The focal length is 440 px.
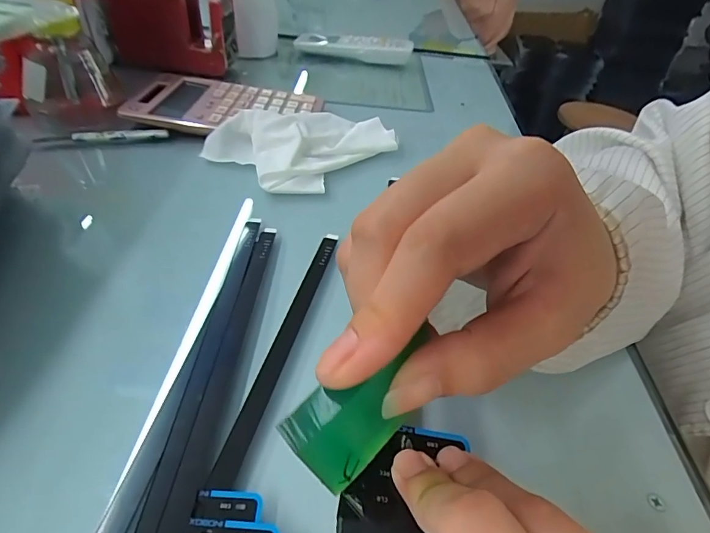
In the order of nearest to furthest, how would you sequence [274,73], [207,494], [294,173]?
[207,494], [294,173], [274,73]

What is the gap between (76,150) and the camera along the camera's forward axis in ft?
1.261

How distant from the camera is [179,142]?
0.402m

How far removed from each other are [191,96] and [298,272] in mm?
284

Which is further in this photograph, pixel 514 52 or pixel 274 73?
pixel 514 52

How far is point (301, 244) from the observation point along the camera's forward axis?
308 mm

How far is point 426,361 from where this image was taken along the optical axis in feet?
0.406

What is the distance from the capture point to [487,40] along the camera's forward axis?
1649 mm

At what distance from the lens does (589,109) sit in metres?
1.401

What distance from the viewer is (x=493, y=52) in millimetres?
1699

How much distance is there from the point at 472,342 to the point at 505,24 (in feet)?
6.178

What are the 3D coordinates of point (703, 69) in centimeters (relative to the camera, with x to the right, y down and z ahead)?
(160.5, -90.7, 203.4)

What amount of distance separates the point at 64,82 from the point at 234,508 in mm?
413

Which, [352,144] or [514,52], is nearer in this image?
[352,144]

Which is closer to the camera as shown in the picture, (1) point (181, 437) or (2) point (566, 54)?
(1) point (181, 437)

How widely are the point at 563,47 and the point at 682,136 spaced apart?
82.04 inches

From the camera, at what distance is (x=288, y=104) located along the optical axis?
0.447m

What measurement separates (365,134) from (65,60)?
26.9cm

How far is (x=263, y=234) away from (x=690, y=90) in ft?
7.968

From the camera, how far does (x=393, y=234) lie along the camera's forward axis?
0.123 metres

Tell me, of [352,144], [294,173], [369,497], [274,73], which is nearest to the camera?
[369,497]

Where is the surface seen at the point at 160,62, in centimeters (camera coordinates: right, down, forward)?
(-23.7, -24.8, 53.8)

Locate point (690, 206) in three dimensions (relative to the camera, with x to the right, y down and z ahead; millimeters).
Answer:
(209, -37, 274)
